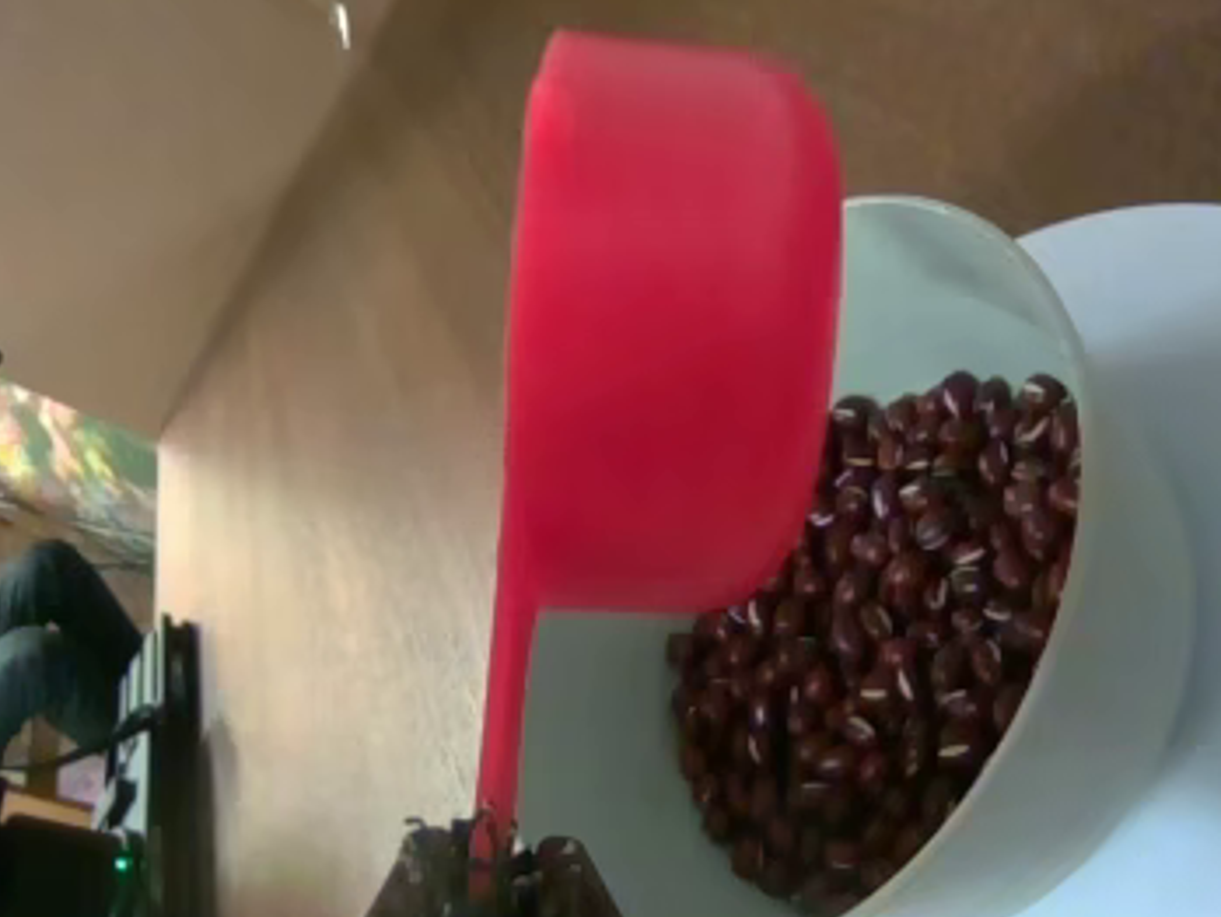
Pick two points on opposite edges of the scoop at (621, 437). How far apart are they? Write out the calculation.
Actual size ≈ 2.8 cm
Edge pixels: (507, 429), (821, 453)
Size in the image = √((821 − 507)² + (453 − 429)²) = 315 px
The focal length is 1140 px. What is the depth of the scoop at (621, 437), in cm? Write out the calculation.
Depth = focal length × actual size ÷ size in the image = 1140 × 2.8 ÷ 315 = 10.1 cm
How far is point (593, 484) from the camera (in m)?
0.101
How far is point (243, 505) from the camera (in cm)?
71.2
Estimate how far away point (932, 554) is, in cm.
19.2
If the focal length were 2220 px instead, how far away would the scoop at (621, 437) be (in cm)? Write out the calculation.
Depth = focal length × actual size ÷ size in the image = 2220 × 2.8 ÷ 315 = 19.7 cm
